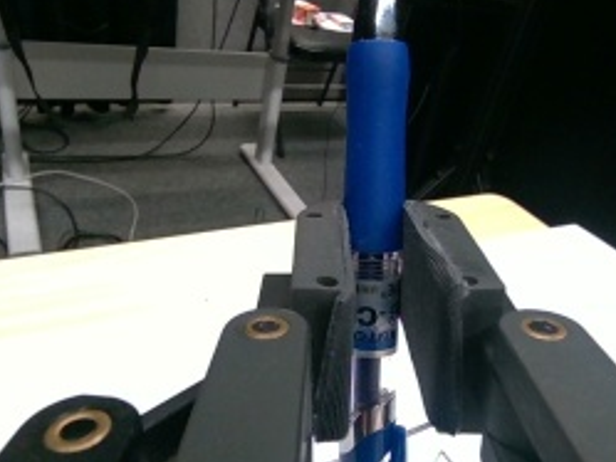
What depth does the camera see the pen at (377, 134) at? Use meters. Looks like 0.106 m.
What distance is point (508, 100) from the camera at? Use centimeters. Approximately 113.4 cm.
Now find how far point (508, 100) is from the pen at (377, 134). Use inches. 44.9 in
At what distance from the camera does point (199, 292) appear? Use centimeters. 37.0 cm or so.
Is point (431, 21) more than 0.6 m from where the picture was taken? Yep
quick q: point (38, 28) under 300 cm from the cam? Yep
